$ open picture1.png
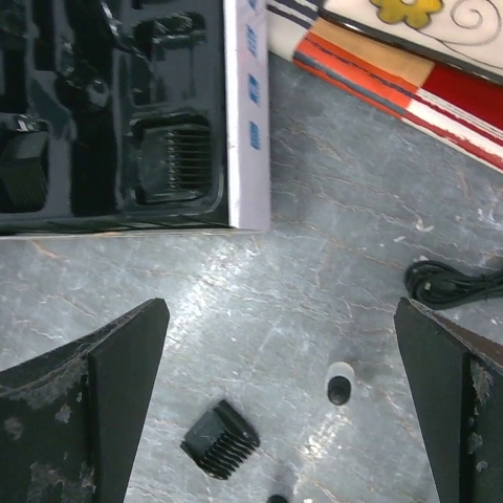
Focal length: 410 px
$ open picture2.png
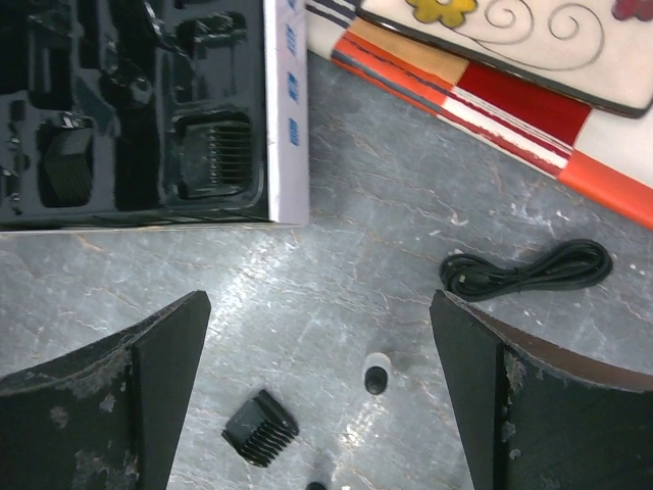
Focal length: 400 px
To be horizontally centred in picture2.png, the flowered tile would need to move left.
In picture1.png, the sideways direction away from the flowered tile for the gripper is left.
